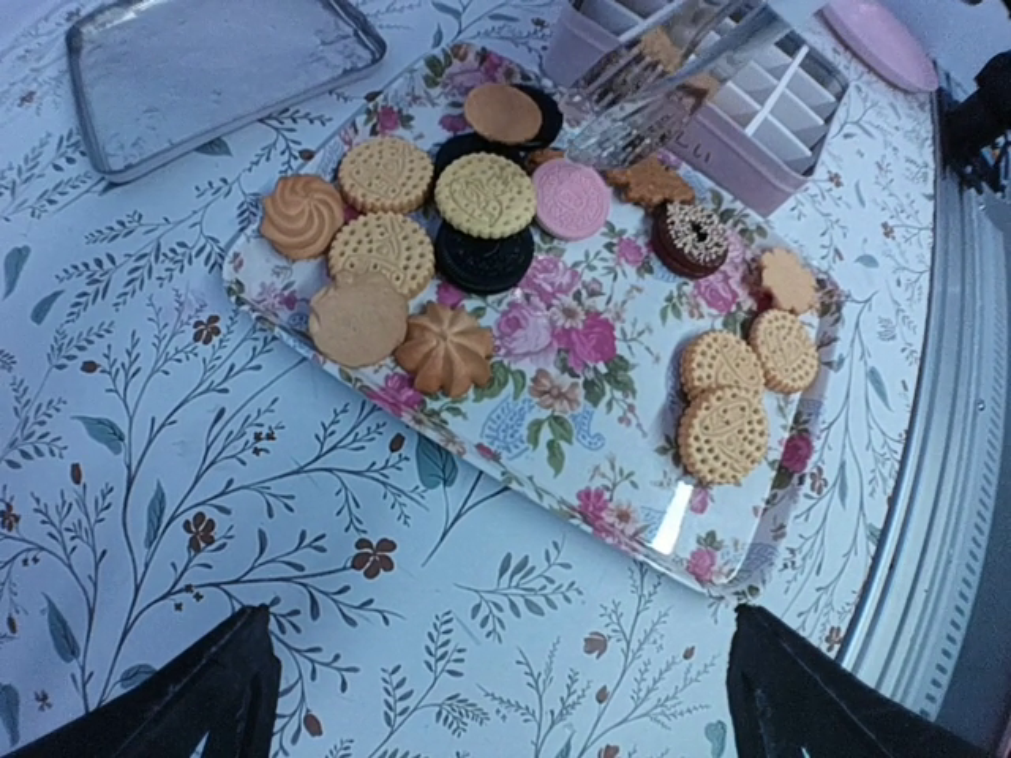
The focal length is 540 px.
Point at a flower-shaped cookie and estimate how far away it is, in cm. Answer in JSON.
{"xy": [447, 348], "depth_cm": 22.6}
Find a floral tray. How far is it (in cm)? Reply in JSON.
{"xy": [574, 422], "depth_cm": 24.1}
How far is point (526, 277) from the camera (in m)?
0.26
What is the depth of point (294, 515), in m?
0.21
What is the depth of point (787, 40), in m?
0.33
